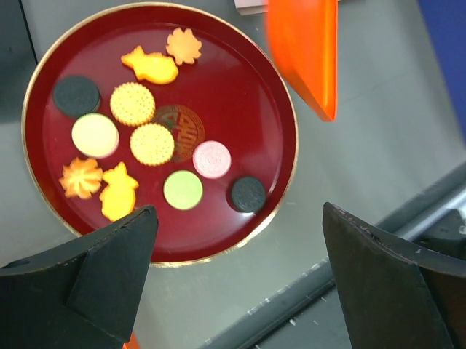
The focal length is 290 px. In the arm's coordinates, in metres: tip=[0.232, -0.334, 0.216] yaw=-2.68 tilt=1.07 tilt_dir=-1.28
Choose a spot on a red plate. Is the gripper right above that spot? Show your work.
Red plate: pixel (228, 98)
Where the gripper would land: (191, 218)
Gap right in the picture ≈ 0.043 m
Gap up in the picture ≈ 0.153 m
Picture right, in the arm's axes = (cos(yaw), sin(yaw)) = (cos(-2.68), sin(-2.68)) = (-0.895, -0.445)
Picture up, in the arm's axes = (-sin(yaw), cos(yaw)) = (0.445, -0.895)
Move = gap right * picture right + gap up * picture up = 0.043 * (-0.895, -0.445) + 0.153 * (0.445, -0.895) = (0.030, -0.156) m
New position = tip + move = (0.232, -0.334) + (0.030, -0.156) = (0.262, -0.490) m
Length of the move = sqrt(0.030^2 + (-0.156)^2) = 0.159 m
Lined up (within 0.02 m)? 0.159 >= 0.02, so no
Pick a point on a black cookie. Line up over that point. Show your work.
Black cookie: pixel (76, 96)
Where the gripper would land: (191, 218)
Gap right in the picture ≈ -0.130 m
Gap up in the picture ≈ 0.128 m
Picture right, in the arm's axes = (cos(yaw), sin(yaw)) = (cos(-2.68), sin(-2.68)) = (-0.895, -0.445)
Picture up, in the arm's axes = (-sin(yaw), cos(yaw)) = (0.445, -0.895)
Move = gap right * picture right + gap up * picture up = -0.130 * (-0.895, -0.445) + 0.128 * (0.445, -0.895) = (0.173, -0.057) m
New position = tip + move = (0.232, -0.334) + (0.173, -0.057) = (0.405, -0.391) m
Length of the move = sqrt(0.173^2 + (-0.057)^2) = 0.182 m
Already lined up (within 0.02 m)? 0.182 >= 0.02, so no
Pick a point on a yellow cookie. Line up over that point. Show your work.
Yellow cookie: pixel (132, 99)
Where the gripper would land: (191, 218)
Gap right in the picture ≈ -0.073 m
Gap up in the picture ≈ 0.131 m
Picture right, in the arm's axes = (cos(yaw), sin(yaw)) = (cos(-2.68), sin(-2.68)) = (-0.895, -0.445)
Picture up, in the arm's axes = (-sin(yaw), cos(yaw)) = (0.445, -0.895)
Move = gap right * picture right + gap up * picture up = -0.073 * (-0.895, -0.445) + 0.131 * (0.445, -0.895) = (0.124, -0.085) m
New position = tip + move = (0.232, -0.334) + (0.124, -0.085) = (0.356, -0.419) m
Length of the move = sqrt(0.124^2 + (-0.085)^2) = 0.150 m
Already lined up (within 0.02 m)? 0.150 >= 0.02, so no
